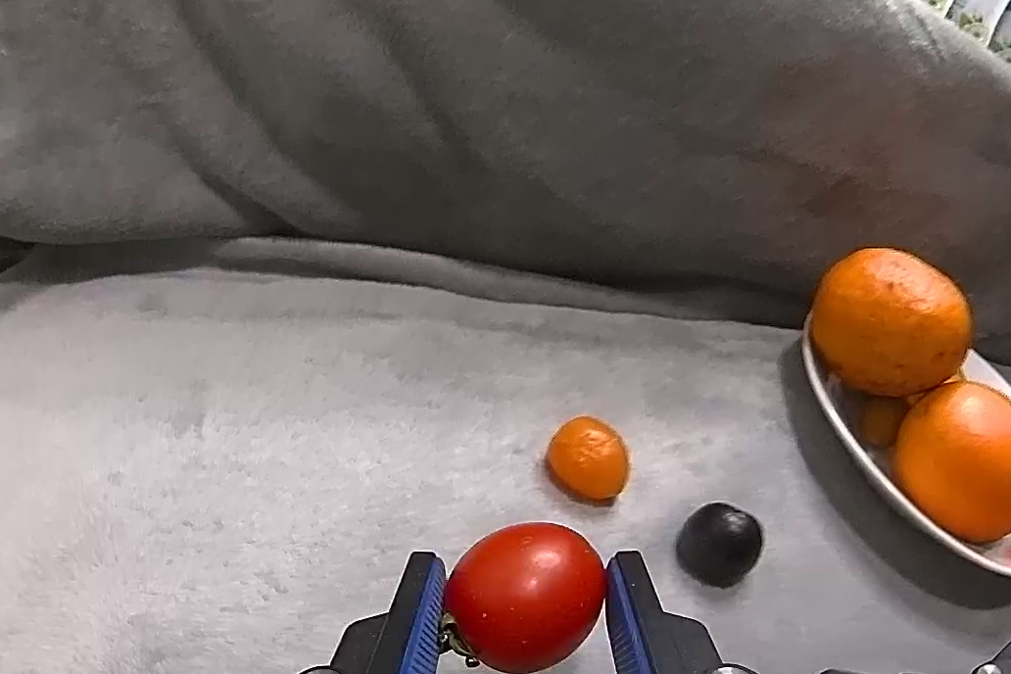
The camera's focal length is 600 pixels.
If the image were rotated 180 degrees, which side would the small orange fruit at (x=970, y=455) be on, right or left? left
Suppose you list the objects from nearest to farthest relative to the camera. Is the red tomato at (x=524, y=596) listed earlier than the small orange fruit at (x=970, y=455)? yes
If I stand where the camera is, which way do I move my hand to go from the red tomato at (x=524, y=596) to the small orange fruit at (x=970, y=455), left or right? right
